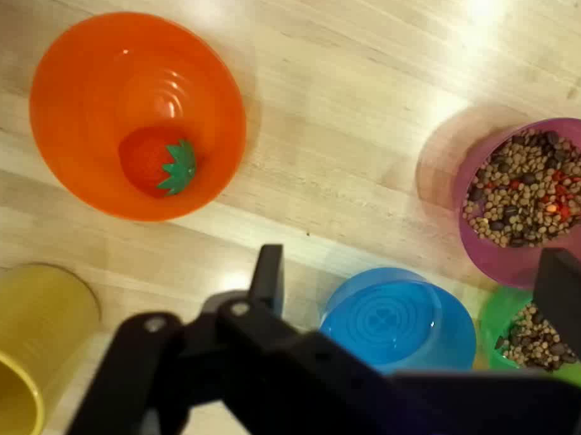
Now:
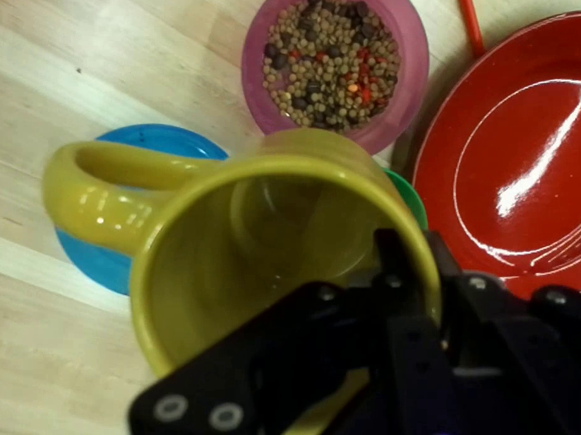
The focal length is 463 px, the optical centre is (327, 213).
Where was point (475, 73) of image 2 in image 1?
out of view
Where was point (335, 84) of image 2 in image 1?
[533, 207]
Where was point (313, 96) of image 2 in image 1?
[511, 219]
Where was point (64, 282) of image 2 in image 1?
hidden
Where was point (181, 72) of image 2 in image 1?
[389, 218]
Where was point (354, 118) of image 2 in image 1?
[553, 232]
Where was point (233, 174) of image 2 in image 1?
moved
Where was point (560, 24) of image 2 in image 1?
out of view
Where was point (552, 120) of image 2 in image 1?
out of view
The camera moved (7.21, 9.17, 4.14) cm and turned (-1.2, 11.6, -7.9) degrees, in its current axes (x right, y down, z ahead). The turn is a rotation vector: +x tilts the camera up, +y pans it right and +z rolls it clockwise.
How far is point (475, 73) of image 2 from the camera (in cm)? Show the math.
In image 1: out of view, so can't triangulate
Depth ≈ 33.0 cm
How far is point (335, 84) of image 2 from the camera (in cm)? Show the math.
In image 1: (533, 207)
Lens distortion: small
Without the rotation = (533, 207) rotated by (1.2, -11.6, 7.9) degrees = (429, 218)
Disparity in y = 218 - 84 = 134 px
Pixels from centre = 218 - 213 = 5 px
Depth = (focal length * move down - pixels from centre * move ahead) / disparity = (463 * 9.17 - 5 * 4.14) / 134 = (4245.71 - 20.7) / 134 = 4225.01 / 134 = 31.5 cm
